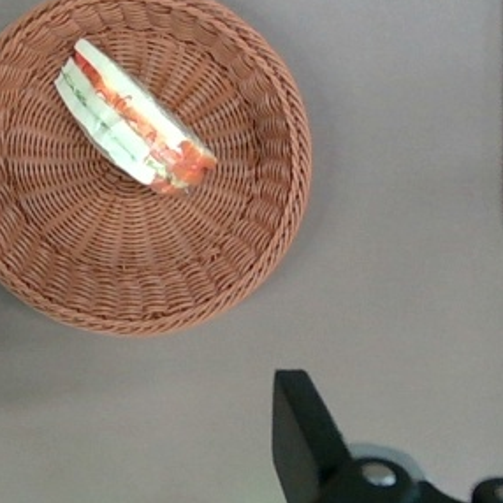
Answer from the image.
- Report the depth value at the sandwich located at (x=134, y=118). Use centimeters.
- About 51.8 centimeters.
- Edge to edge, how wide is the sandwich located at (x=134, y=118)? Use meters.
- About 0.056 meters.
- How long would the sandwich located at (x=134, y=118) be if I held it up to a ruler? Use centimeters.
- About 14.3 centimeters.
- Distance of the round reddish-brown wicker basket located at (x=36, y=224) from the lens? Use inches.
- About 23.6 inches.
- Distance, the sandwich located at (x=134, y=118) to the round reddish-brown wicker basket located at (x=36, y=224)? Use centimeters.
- About 15.0 centimeters.
